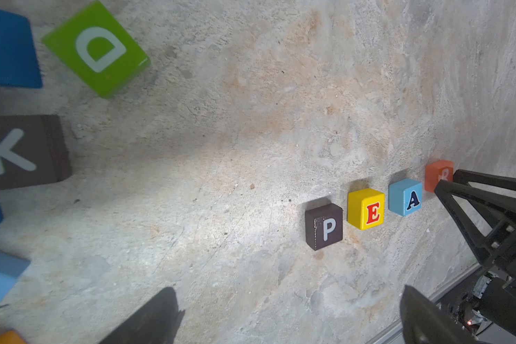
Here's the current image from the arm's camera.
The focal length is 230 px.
For the tool tip to get to the green block seen at (91, 41), move it 90mm to the left, 87mm up and 55mm forward.
